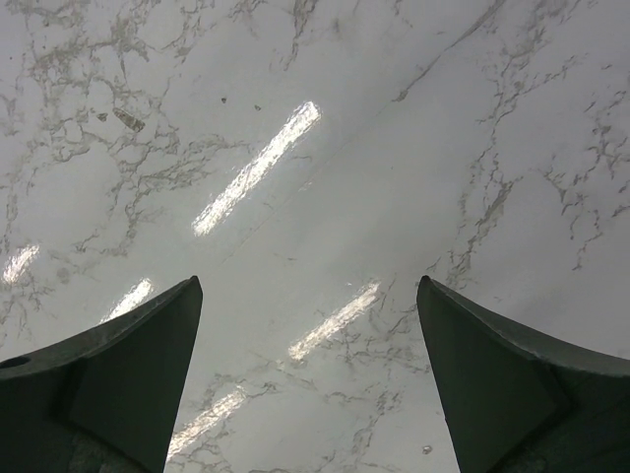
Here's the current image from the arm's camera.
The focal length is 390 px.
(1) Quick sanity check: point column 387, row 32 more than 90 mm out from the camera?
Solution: yep
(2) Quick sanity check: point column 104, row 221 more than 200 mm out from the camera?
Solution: yep
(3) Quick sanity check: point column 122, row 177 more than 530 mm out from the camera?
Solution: nope
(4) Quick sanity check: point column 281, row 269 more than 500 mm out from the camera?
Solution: nope
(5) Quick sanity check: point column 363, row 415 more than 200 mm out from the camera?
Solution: yep
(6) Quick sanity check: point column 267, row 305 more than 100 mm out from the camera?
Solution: yep
